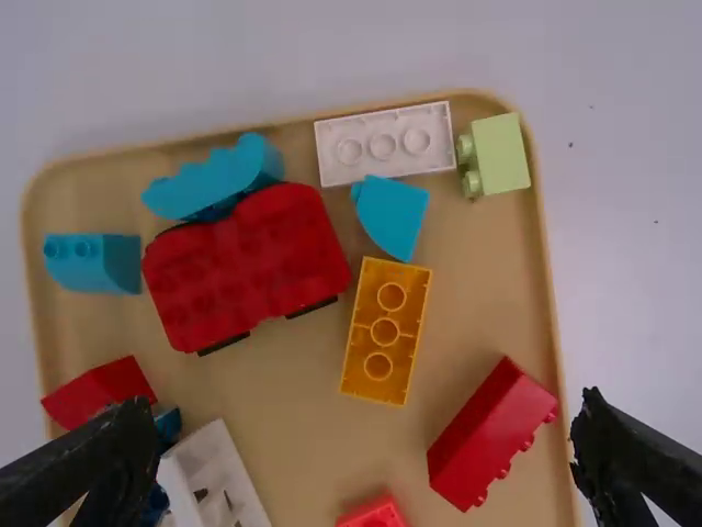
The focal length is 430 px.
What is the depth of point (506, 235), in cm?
21.2
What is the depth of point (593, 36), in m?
0.206
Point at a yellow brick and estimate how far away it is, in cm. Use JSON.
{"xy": [385, 331], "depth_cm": 19.9}
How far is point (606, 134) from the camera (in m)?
0.206
